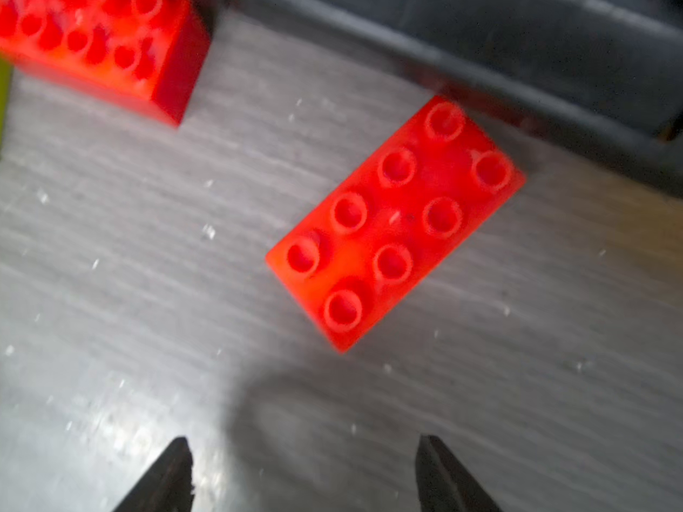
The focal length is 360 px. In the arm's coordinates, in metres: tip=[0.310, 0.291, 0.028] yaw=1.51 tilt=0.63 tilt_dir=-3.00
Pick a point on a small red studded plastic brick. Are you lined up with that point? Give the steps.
Small red studded plastic brick: pixel (396, 223)
Spot straight below the gripper: (313, 434)
Offset right in the image: about 0.025 m
Offset up in the image: about 0.055 m
Image right, in the arm's axes = (cos(yaw), sin(yaw)) = (cos(1.51), sin(1.51)) = (0.061, 0.998)
Image up, in the arm's axes = (-sin(yaw), cos(yaw)) = (-0.998, 0.061)
Move = offset right * image right + offset up * image up = 0.025 * (0.061, 0.998) + 0.055 * (-0.998, 0.061) = (-0.053, 0.028) m
Target = tip + move = (0.310, 0.291) + (-0.053, 0.028) = (0.257, 0.319) m
Distance to move = sqrt((-0.053)^2 + 0.028^2) = 0.060 m
Lined up (within 0.02 m)? 0.060 >= 0.02, so no
